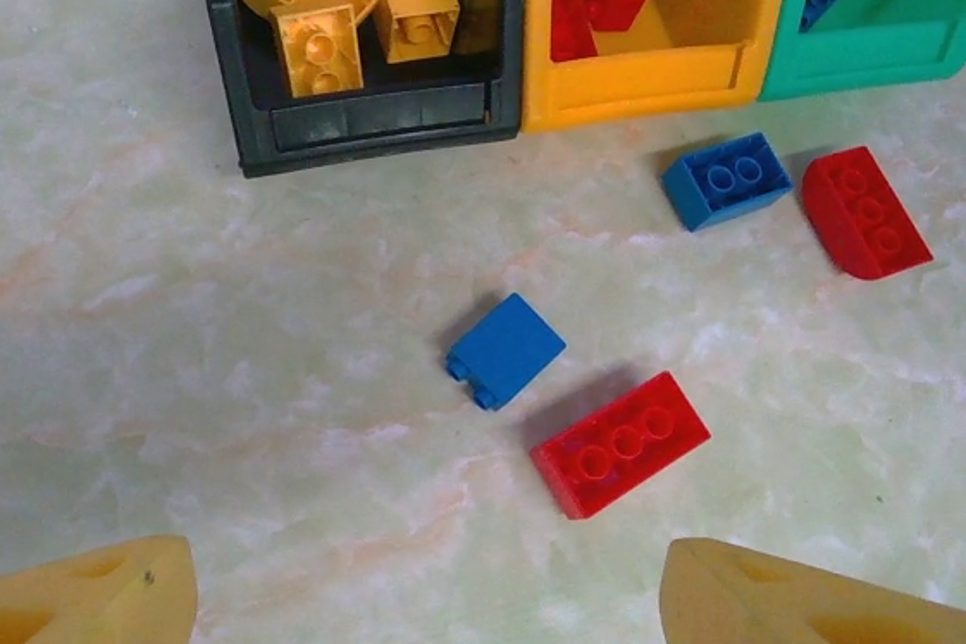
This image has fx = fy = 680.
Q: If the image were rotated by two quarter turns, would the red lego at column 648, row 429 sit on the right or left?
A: left
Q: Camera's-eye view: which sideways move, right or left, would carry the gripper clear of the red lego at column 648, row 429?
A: left
